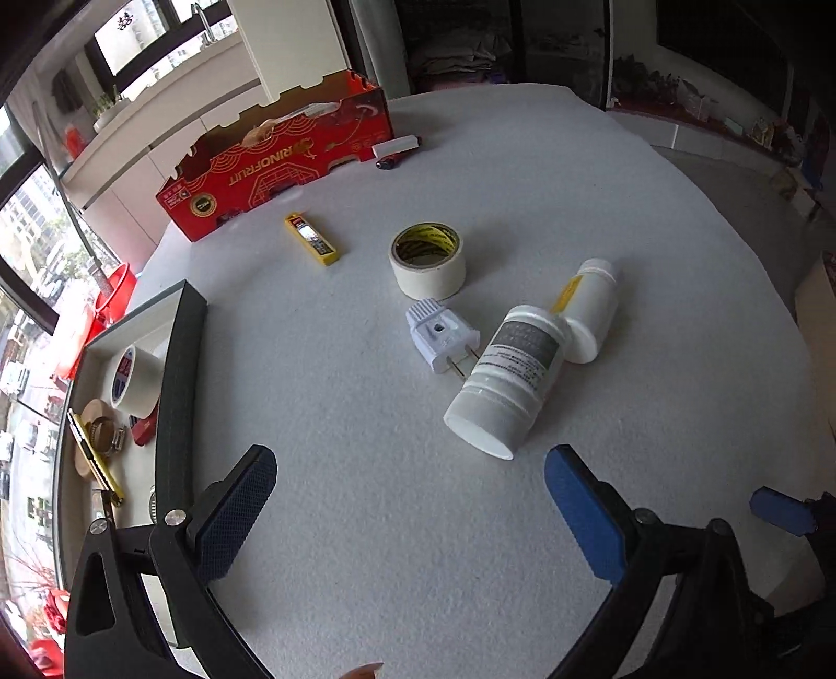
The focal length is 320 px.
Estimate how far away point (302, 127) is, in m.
0.267
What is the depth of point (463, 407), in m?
0.136
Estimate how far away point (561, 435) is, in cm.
15.4
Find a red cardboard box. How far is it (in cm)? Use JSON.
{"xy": [224, 180], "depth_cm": 28.3}
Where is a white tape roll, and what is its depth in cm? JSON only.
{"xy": [425, 255], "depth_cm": 22.9}
